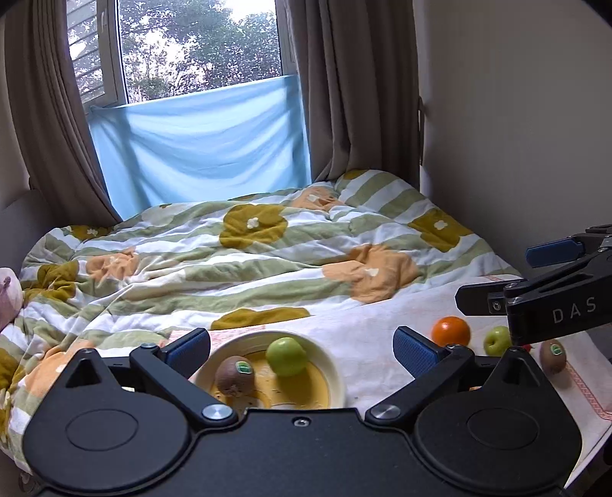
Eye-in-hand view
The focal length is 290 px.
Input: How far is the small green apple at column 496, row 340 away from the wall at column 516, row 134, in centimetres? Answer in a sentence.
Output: That's roughly 87.3 cm.
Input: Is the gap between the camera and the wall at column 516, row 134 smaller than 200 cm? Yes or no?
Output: Yes
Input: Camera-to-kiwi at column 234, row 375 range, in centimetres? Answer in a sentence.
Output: The depth is 32.4 cm.
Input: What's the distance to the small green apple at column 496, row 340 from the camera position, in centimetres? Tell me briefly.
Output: 32.7 cm, roughly.
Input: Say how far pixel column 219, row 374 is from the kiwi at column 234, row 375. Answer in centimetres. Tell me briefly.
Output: About 2.2 cm, straight-line.
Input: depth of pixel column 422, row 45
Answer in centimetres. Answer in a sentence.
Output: The depth is 102.9 cm.
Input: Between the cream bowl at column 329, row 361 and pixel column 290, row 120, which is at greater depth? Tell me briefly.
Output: Pixel column 290, row 120, I'd say.
